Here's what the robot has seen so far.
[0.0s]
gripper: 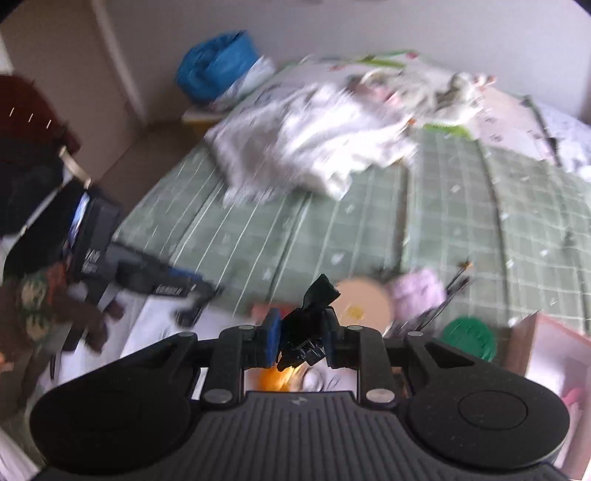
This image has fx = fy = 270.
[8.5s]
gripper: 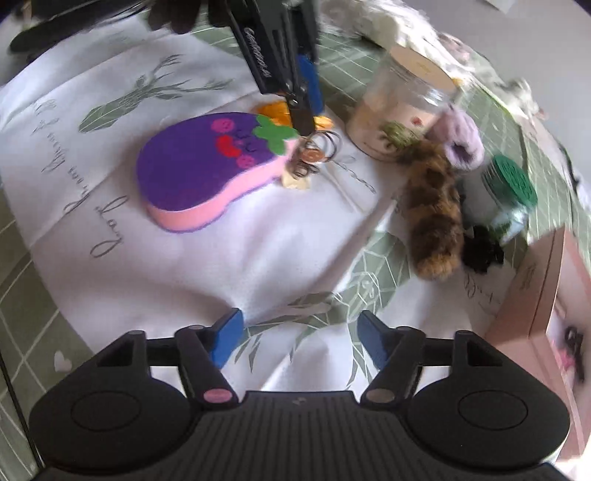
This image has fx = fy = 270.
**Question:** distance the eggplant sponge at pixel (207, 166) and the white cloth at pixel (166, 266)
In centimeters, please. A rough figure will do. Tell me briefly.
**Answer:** approx 7 cm

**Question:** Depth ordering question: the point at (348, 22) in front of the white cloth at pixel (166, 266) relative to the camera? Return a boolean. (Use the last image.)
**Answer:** False

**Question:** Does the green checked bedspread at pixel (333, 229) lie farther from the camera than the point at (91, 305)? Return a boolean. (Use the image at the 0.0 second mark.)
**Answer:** True

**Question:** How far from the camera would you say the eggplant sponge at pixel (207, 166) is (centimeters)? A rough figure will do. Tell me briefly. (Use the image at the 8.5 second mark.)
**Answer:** Roughly 15 cm from the viewpoint.

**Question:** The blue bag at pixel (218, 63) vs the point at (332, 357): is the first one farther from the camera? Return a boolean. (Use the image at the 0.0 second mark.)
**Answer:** True

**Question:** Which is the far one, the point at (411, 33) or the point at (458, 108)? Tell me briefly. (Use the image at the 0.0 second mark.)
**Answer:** The point at (411, 33), it's more distant.

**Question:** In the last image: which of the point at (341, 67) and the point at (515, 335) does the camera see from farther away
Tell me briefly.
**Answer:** The point at (341, 67), I'd say.

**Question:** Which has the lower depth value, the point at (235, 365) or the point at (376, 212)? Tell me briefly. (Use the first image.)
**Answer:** The point at (235, 365).

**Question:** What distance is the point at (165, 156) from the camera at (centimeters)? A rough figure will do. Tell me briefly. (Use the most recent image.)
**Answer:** Its depth is about 15 cm.

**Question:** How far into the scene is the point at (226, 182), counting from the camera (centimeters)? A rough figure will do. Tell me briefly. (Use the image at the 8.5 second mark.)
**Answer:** About 15 cm from the camera.

